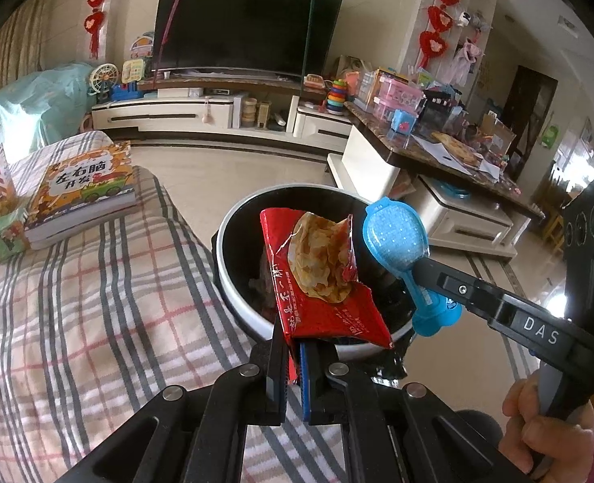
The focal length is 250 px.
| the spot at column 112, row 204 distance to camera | 22.0 cm. |
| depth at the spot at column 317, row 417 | 6.0 cm. |
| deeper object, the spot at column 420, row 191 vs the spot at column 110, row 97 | The spot at column 110, row 97. |
